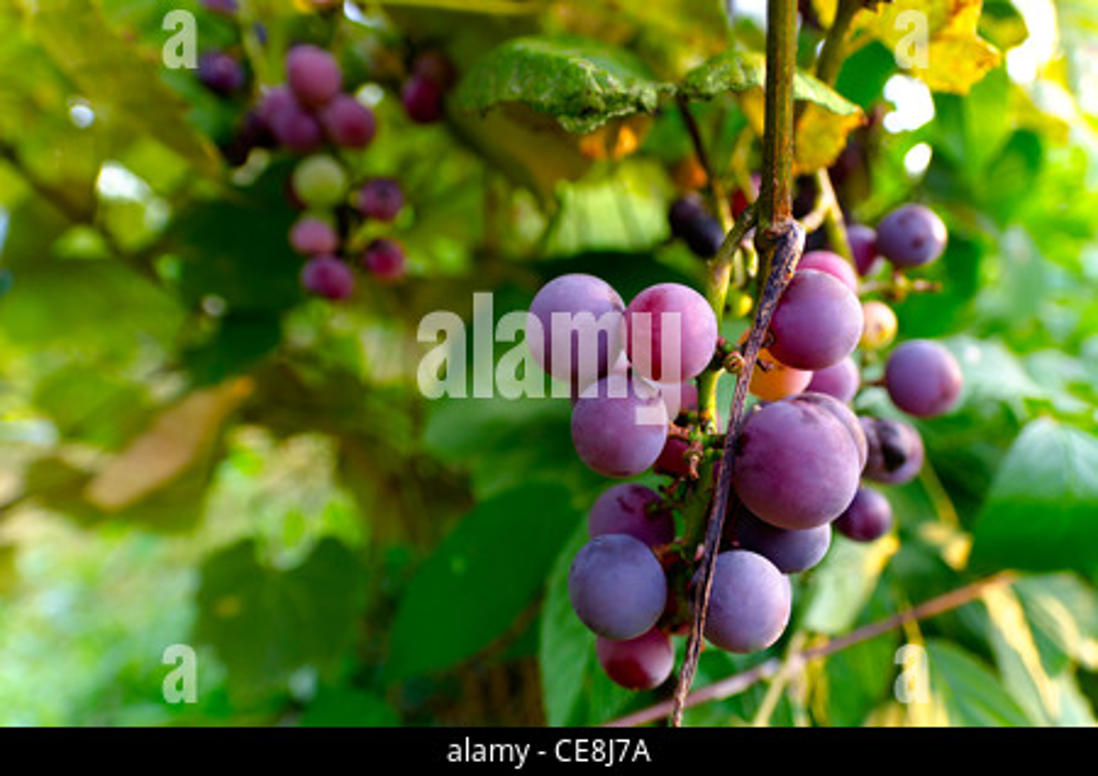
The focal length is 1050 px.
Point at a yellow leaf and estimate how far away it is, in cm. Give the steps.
Location: (167, 447)
Opposite edges: (96, 506), (247, 379)
Size in the image = √((247 − 96)² + (506 − 379)²) = 197 px
Physical size ≈ 6.0 cm
Depth = focal length × physical size ÷ size in the image = 1050 × 6.0 ÷ 197 = 32.0 cm
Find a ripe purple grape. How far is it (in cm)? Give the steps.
Location: (796, 464)
Opposite edges: (786, 401), (808, 528)
Size in the image = √((808 − 786)² + (528 − 401)²) = 129 px
Physical size ≈ 1.8 cm
Depth = focal length × physical size ÷ size in the image = 1050 × 1.8 ÷ 129 = 14.7 cm
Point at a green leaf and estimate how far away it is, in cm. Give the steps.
Location: (562, 81)
Opposite edges: (464, 76), (672, 89)
Size in the image = √((672 − 464)² + (89 − 76)²) = 208 px
Physical size ≈ 3.5 cm
Depth = focal length × physical size ÷ size in the image = 1050 × 3.5 ÷ 208 = 17.7 cm
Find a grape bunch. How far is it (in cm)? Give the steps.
Location: (772, 445)
Opposite edges: (586, 625), (913, 206)
Size in the image = √((913 − 586)² + (625 − 206)²) = 531 px
Physical size ≈ 7.6 cm
Depth = focal length × physical size ÷ size in the image = 1050 × 7.6 ÷ 531 = 15.0 cm
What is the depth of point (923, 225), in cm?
20.7
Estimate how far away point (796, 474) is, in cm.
14.2
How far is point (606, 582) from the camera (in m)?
0.149
